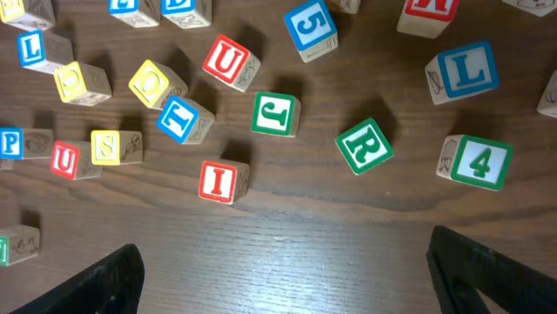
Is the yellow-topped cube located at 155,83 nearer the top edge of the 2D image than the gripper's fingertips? yes
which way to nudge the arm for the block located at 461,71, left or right right
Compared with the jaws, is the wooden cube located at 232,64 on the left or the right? left
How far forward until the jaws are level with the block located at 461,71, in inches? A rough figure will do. 4 in
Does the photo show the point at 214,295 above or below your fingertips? below
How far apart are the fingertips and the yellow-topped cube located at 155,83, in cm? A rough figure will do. 19 cm
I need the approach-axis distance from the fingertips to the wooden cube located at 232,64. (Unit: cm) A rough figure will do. 15 cm
